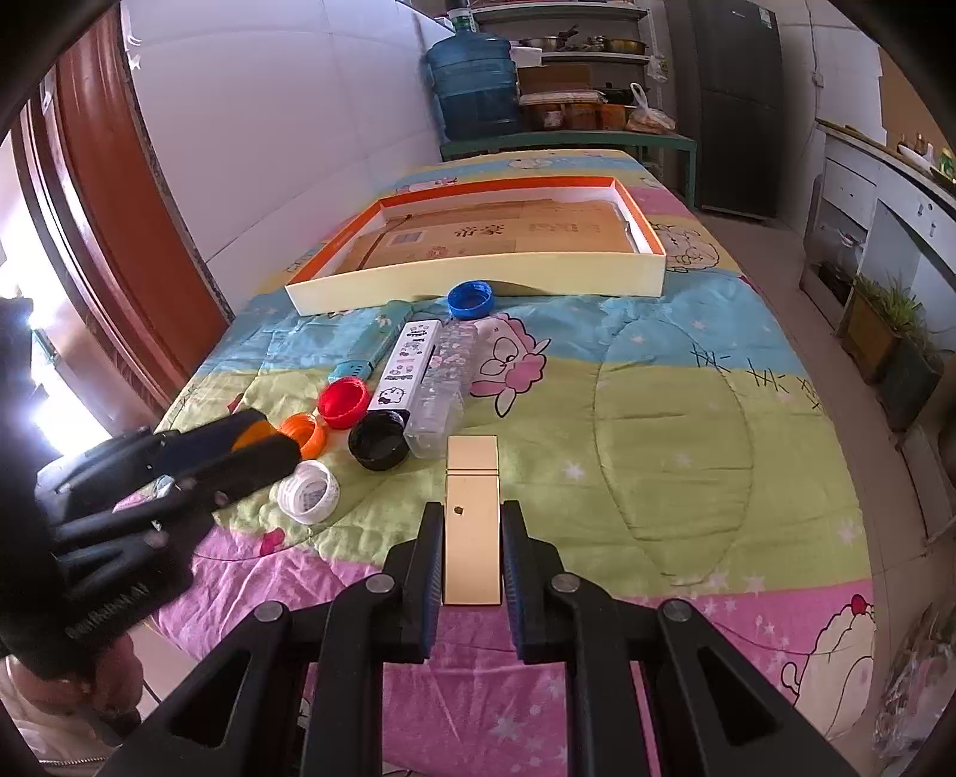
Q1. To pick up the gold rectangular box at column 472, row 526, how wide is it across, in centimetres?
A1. 1.8

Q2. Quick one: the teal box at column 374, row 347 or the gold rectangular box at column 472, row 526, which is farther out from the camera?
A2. teal box

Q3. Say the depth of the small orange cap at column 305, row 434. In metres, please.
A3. 0.190

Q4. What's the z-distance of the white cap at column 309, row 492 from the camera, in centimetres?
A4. 16.8

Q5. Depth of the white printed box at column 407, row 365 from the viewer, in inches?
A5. 8.0

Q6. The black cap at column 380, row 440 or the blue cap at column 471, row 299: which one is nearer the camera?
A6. black cap

